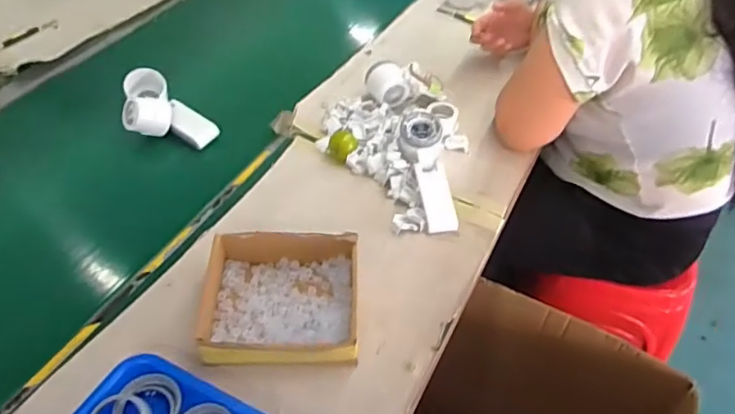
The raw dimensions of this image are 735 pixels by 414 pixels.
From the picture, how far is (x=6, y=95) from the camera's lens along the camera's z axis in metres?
0.93

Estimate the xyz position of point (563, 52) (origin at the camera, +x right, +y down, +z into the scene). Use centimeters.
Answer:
(24.8, -19.5, 71.6)

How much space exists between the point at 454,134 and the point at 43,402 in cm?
62.5

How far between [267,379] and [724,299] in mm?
1889

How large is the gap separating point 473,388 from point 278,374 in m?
0.82

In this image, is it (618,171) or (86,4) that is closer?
(618,171)

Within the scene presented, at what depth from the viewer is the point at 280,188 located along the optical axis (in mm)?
777

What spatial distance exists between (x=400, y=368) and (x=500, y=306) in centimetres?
41.4

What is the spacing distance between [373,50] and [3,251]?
2.264 ft

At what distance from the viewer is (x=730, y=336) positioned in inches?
75.04

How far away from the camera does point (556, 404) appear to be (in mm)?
1144

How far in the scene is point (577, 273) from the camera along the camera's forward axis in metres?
1.10

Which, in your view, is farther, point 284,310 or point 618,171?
point 618,171

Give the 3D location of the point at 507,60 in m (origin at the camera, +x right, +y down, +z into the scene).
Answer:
(0.247, -0.259, 1.000)

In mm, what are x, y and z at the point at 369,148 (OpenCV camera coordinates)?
(3, -84, 806)

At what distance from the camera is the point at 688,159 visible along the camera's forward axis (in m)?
0.80

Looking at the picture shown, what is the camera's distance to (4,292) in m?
0.87

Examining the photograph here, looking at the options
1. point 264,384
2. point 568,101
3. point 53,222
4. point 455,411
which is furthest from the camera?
point 455,411

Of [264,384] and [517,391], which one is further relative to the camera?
[517,391]

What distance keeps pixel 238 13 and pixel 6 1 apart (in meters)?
0.45

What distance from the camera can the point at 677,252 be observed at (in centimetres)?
95.8

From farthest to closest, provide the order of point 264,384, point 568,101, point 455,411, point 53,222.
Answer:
point 455,411
point 53,222
point 568,101
point 264,384

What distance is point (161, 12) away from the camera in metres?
1.13
